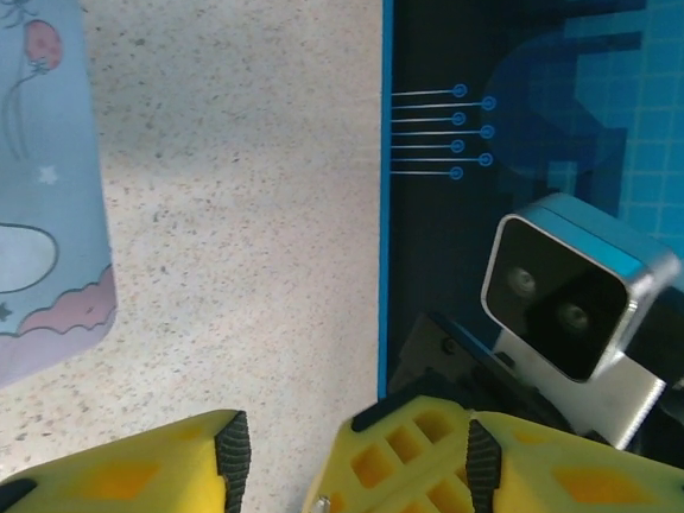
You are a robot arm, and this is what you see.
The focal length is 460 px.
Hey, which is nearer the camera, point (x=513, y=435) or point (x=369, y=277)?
point (x=513, y=435)
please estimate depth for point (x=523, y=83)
23.5 inches
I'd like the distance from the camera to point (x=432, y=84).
25.4 inches
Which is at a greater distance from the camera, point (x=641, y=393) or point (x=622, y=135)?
point (x=622, y=135)
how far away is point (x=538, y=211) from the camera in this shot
5.1 inches
